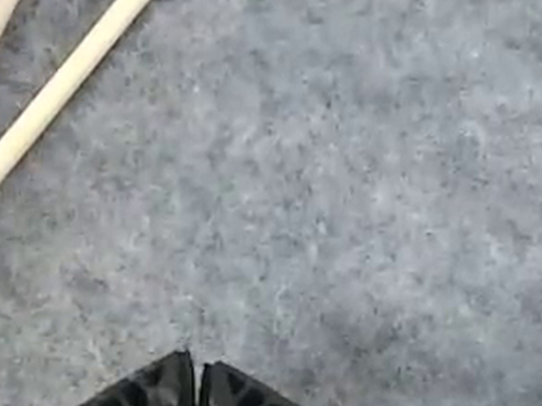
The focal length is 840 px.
In camera coordinates, the spot at [179, 161] has a depth of 17.1 cm.
Seen from the camera, the spot at [285, 338] lies at a depth of 15.5 cm.
The z-distance from the camera to the spot at [82, 97] is 17.9 cm.
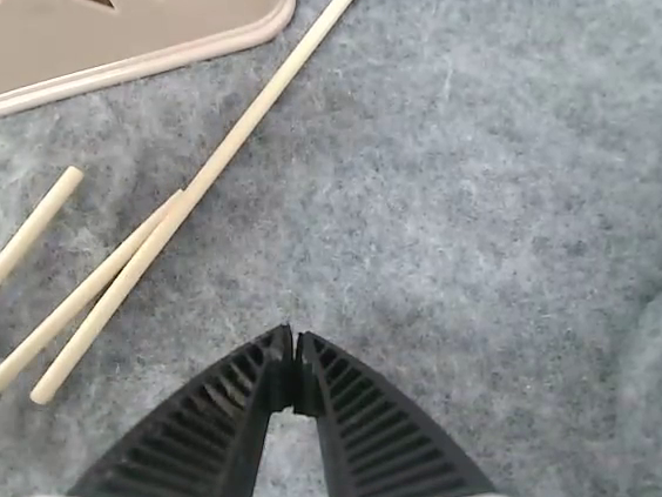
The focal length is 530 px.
In camera coordinates, the spot at [656, 152] has a depth of 16.0 cm.
Seen from the camera, the spot at [63, 165] lies at a depth of 18.7 cm.
The z-distance from the camera to the spot at [130, 424] is 15.3 cm.
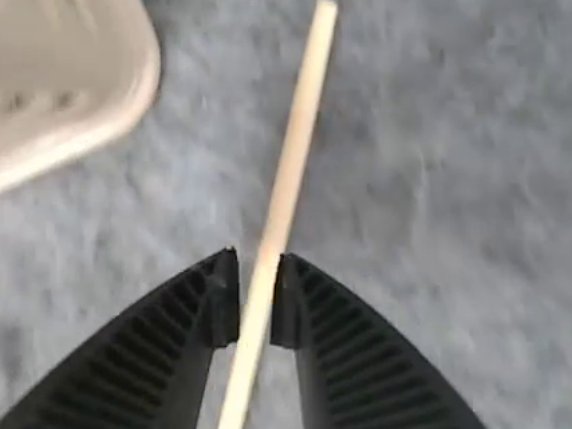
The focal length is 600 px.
In camera coordinates, the spot at [11, 314] has a depth of 15.1 cm.
Seen from the camera, the spot at [186, 303] lies at a depth of 11.7 cm.
The z-distance from the camera to the spot at [316, 358] is 10.1 cm.
